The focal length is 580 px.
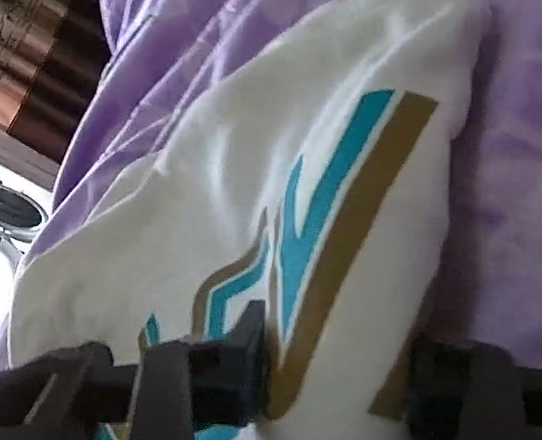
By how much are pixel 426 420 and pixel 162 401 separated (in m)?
0.042

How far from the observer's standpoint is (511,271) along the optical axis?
0.432 ft

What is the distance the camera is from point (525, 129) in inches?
5.63

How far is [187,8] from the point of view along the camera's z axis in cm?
38.9

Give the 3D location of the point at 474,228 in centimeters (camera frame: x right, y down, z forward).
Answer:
(5.1, 0.3, 14.3)

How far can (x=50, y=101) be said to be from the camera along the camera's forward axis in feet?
4.444

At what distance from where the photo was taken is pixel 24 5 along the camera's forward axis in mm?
1362

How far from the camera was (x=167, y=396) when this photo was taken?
0.256 ft

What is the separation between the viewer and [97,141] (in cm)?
43.7

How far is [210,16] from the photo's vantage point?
36.8 cm

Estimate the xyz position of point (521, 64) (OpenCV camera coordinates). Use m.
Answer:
(0.072, -0.045, 0.155)

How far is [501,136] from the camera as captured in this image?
0.482ft

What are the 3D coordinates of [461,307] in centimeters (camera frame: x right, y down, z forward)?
(4.6, 2.2, 13.8)
